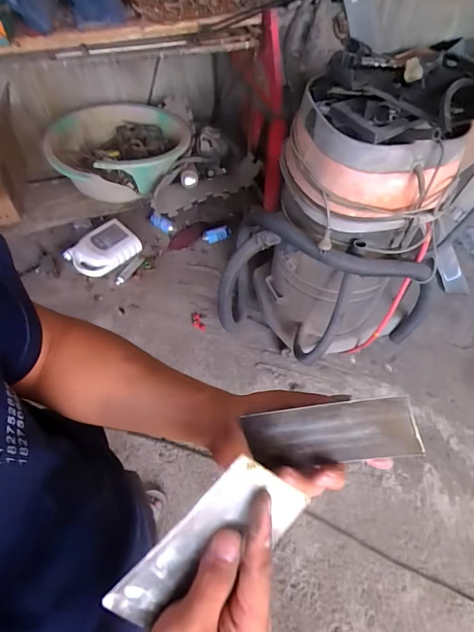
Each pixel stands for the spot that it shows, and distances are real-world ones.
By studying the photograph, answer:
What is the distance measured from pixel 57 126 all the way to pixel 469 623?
7.559ft

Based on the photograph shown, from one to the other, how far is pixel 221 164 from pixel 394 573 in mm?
1653

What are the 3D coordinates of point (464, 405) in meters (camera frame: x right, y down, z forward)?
(0.890, 0.350, 1.493)

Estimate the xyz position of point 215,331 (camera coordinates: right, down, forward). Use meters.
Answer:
(-0.095, 0.069, 1.660)

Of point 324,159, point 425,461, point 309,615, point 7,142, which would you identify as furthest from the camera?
point 7,142

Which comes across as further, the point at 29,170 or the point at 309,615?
the point at 29,170

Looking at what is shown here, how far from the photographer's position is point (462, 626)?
1.12 metres

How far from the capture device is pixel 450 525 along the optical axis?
1.27 metres

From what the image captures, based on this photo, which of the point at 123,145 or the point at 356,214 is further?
the point at 123,145

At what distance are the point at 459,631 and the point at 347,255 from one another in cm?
114.4

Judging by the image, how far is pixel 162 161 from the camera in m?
1.39

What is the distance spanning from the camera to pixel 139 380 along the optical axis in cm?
36.9

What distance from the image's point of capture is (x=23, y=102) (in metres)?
1.58

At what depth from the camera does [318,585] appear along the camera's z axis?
116.3cm

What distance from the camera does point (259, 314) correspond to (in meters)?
1.71

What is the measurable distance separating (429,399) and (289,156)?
1.07m

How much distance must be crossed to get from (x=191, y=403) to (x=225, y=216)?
5.939 ft

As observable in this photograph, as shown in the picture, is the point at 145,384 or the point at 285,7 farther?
the point at 285,7

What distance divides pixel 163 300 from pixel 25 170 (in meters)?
0.83

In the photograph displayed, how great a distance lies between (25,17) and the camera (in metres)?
1.01

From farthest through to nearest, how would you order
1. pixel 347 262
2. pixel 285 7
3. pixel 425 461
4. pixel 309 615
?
pixel 425 461 → pixel 285 7 → pixel 309 615 → pixel 347 262

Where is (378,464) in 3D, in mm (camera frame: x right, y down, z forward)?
(122, 128, 329)

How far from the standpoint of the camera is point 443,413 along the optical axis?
1.47 meters
